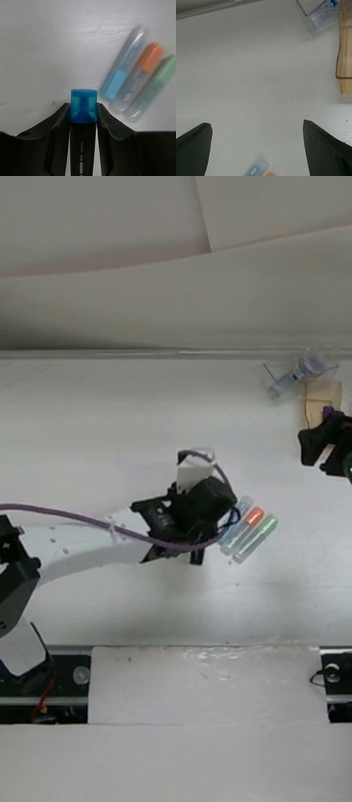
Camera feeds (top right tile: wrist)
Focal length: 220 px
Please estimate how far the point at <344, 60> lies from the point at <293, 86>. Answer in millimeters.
The distance from the point at <344, 60> to the point at <293, 86> is 105 millimeters.

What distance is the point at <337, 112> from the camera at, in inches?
The depth of the point at <337, 112> is 15 inches.

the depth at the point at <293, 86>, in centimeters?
In this image, the depth of the point at <293, 86> is roughly 43 centimeters.

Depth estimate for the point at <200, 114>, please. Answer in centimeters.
The distance from the camera to the point at <200, 114> is 48 centimeters.

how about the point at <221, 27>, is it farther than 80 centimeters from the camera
no

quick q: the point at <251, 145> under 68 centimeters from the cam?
yes

